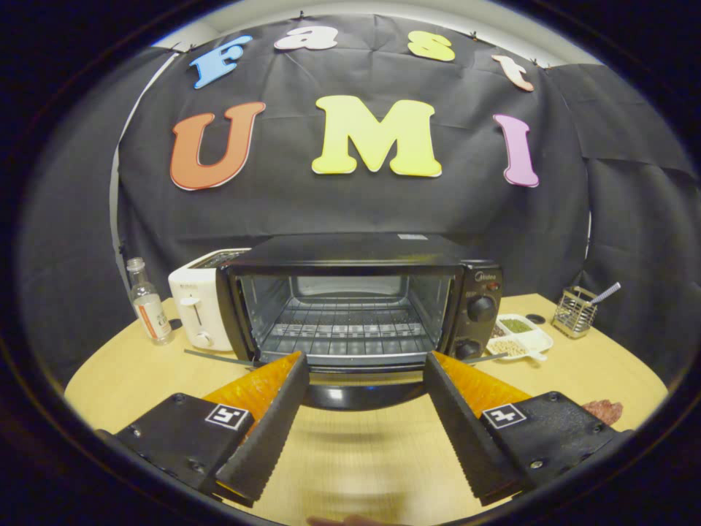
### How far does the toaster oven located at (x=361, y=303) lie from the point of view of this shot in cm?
45.2 centimeters

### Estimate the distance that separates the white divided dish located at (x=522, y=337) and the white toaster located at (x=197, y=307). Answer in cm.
57.5 centimeters

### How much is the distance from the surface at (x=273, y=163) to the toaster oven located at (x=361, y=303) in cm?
46.7 centimeters

